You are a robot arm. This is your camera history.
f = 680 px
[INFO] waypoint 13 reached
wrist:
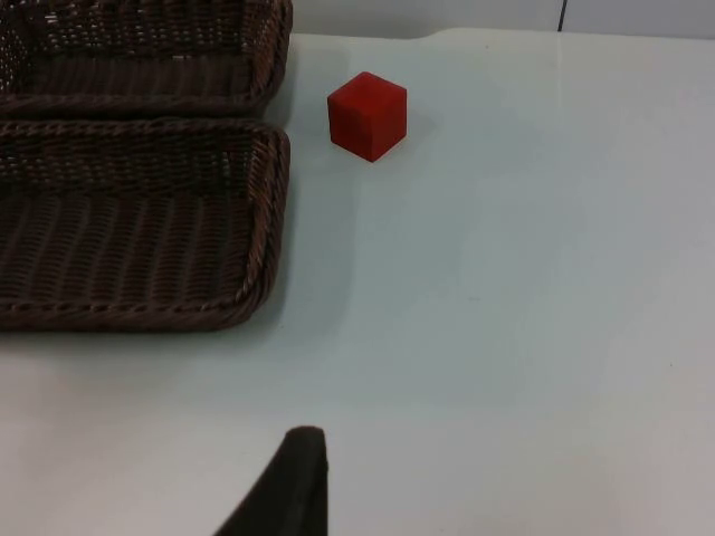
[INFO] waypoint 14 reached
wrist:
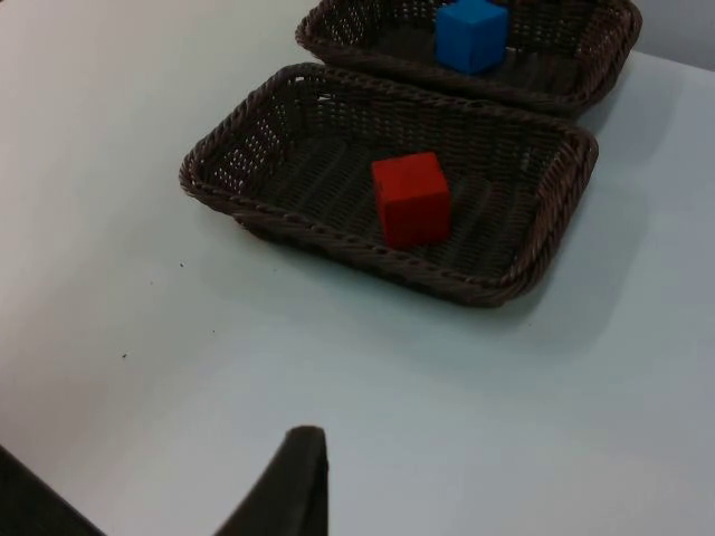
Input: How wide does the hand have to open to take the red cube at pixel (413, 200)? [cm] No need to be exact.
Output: About 5 centimeters
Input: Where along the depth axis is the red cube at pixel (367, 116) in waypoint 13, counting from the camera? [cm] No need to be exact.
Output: About 56 centimeters
